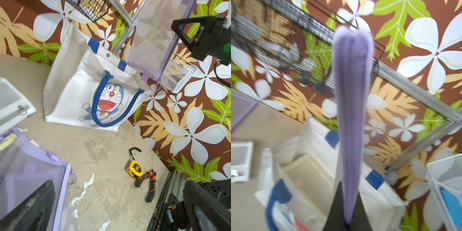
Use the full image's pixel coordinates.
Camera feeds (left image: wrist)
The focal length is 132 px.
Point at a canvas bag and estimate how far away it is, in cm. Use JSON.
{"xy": [75, 92], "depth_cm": 37.3}
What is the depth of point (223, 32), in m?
0.243
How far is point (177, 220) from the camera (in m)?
0.417
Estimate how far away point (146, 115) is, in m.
0.790
